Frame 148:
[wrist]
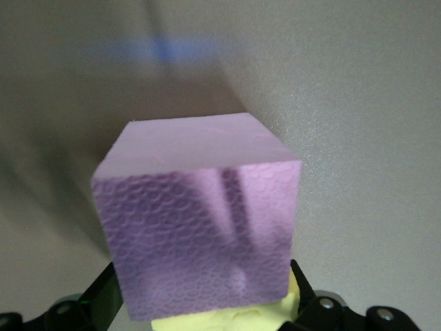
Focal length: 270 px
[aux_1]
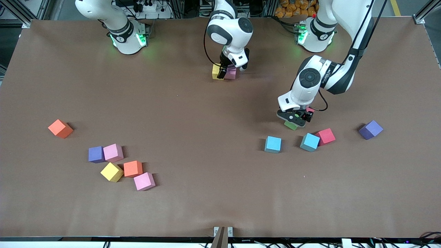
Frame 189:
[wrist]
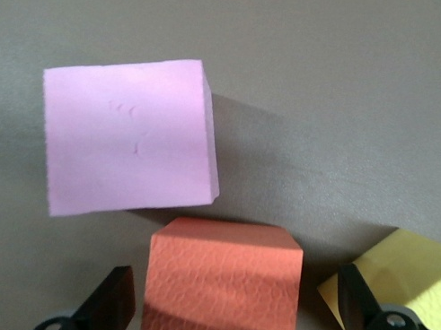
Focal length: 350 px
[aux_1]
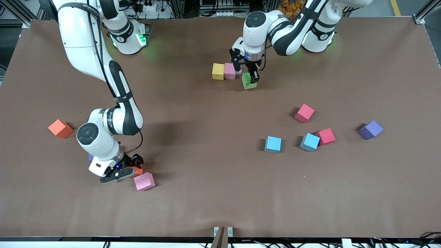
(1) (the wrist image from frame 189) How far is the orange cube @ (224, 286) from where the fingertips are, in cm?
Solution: About 3.4 cm.
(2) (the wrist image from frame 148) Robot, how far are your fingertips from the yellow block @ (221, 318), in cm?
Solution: Something like 5.5 cm.
